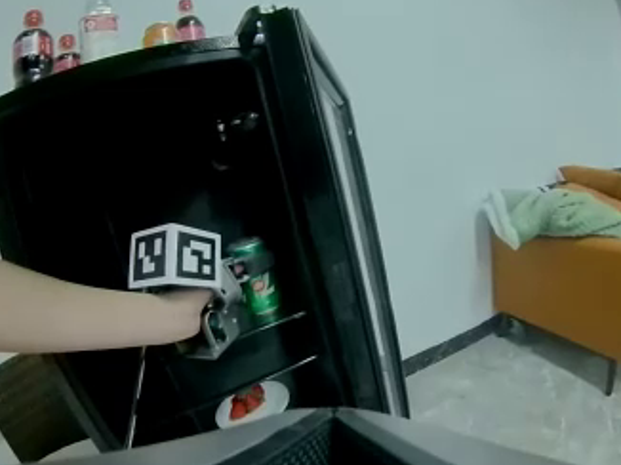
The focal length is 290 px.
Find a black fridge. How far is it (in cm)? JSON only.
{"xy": [231, 136], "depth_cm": 34.5}
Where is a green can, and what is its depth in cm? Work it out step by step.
Position in the image: (252, 265)
Edges: (242, 241), (273, 314)
Size in pixels = sqrt((273 - 242)^2 + (314 - 241)^2) = 79 px
Physical size: about 11.9 cm
Distance = focal length * physical size / size in pixels = 290 * 11.9 / 79 = 43.7 cm
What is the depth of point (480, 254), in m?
1.177
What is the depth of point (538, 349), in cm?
110.0
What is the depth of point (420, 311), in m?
1.126
